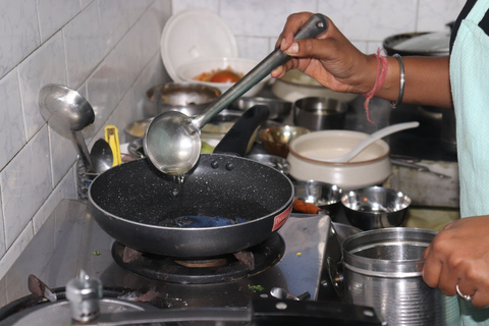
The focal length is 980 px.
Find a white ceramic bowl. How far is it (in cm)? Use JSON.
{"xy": [339, 172], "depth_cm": 146.7}
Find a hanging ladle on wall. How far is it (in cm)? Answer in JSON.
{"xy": [67, 116], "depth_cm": 120.3}
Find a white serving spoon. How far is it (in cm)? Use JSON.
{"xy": [370, 142], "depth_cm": 151.1}
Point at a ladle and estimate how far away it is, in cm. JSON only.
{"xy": [186, 130], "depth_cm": 120.6}
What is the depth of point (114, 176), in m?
1.181
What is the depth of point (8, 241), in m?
1.123
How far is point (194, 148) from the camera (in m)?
1.206
